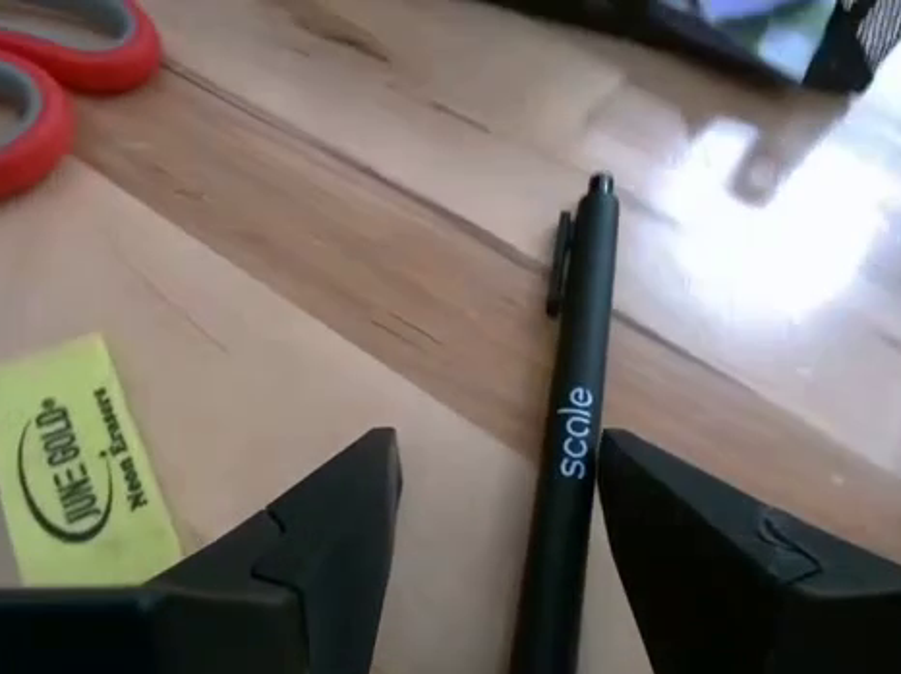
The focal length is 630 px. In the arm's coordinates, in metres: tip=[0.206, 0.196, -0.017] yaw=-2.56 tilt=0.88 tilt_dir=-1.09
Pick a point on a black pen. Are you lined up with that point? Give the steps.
Black pen: at (542, 653)
Where the gripper would land if lowered straight down: (503, 458)
Gap right in the picture ≈ 0.003 m
Gap up in the picture ≈ -0.032 m
Picture right, in the arm's axes = (cos(yaw), sin(yaw)) = (cos(-2.56), sin(-2.56)) = (-0.836, -0.549)
Picture up, in the arm's axes = (-sin(yaw), cos(yaw)) = (0.549, -0.836)
Move = gap right × picture right + gap up × picture up = 0.003 × (-0.836, -0.549) + (-0.032) × (0.549, -0.836) = (-0.020, 0.025) m
Target = tip + move = (0.206, 0.196) + (-0.020, 0.025) = (0.186, 0.221) m
Length of the move = √((-0.020)² + 0.025²) = 0.032 m
Lined up (within 0.02 m)? 0.032 ≥ 0.02, so no
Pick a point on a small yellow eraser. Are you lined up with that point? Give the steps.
Small yellow eraser: at (91, 530)
Where the gripper would land if lowered straight down: (503, 458)
Gap right in the picture ≈ -0.065 m
Gap up in the picture ≈ -0.016 m
Picture right, in the arm's axes = (cos(yaw), sin(yaw)) = (cos(-2.56), sin(-2.56)) = (-0.836, -0.549)
Picture up, in the arm's axes = (-sin(yaw), cos(yaw)) = (0.549, -0.836)
Move = gap right × picture right + gap up × picture up = -0.065 × (-0.836, -0.549) + (-0.016) × (0.549, -0.836) = (0.046, 0.049) m
Target = tip + move = (0.206, 0.196) + (0.046, 0.049) = (0.252, 0.245) m
Length of the move = √(0.046² + 0.049²) = 0.067 m
Lined up (within 0.02 m)? 0.067 ≥ 0.02, so no
